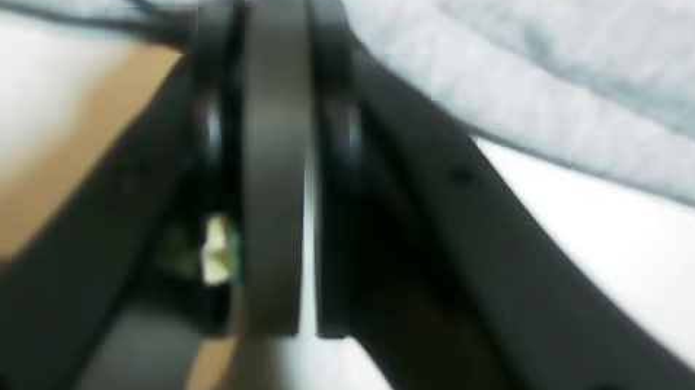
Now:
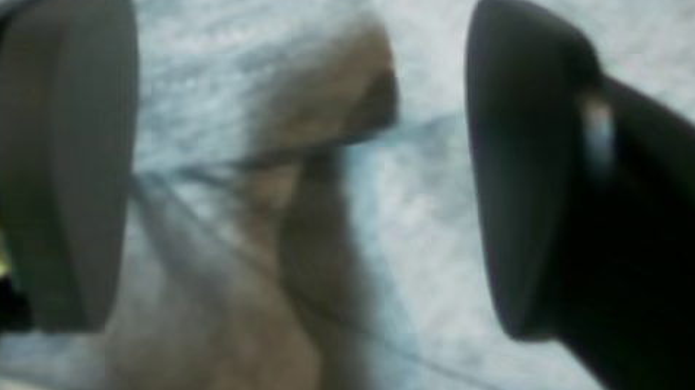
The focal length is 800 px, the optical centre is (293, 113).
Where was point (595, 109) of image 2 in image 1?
on the gripper
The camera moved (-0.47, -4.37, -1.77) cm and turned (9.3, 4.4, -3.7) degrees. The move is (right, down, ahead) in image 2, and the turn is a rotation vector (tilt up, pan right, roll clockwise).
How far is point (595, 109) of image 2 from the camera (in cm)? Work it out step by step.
Match in image 1: it moves with the camera, so can't triangulate
Estimated depth: about 8.1 cm
